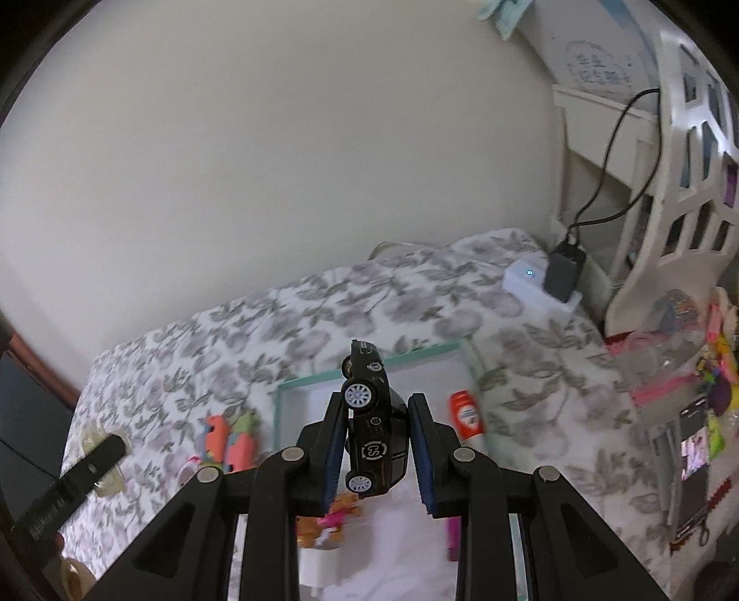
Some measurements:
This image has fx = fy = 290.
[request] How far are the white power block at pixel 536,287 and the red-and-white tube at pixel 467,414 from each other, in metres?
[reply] 0.199 m
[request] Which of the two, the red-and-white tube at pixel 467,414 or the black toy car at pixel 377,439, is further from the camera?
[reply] the red-and-white tube
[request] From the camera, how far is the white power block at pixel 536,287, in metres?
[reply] 0.334 m
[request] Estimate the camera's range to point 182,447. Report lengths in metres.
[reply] 0.338 m
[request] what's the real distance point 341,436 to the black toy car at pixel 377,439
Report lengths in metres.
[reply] 0.015 m
